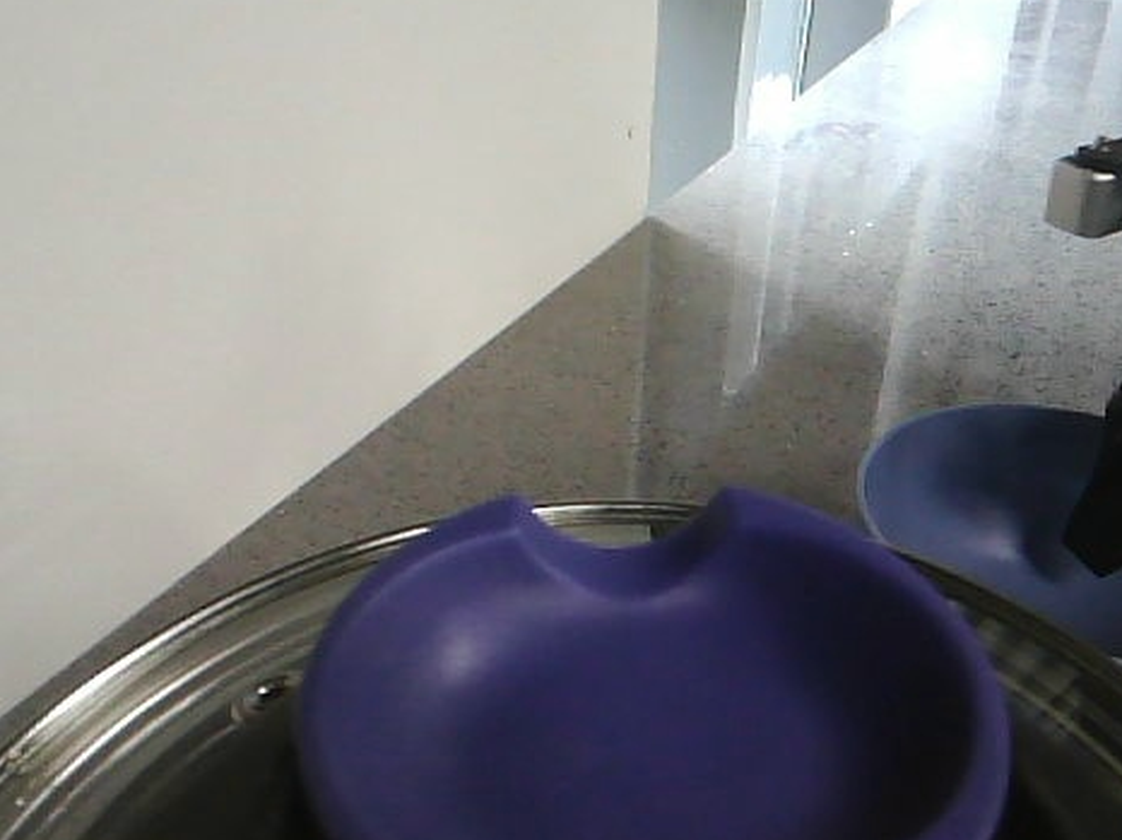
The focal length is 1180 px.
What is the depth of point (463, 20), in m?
0.53
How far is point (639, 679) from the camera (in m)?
0.12
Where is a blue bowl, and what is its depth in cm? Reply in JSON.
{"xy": [668, 778], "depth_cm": 10.8}
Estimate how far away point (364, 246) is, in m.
0.51
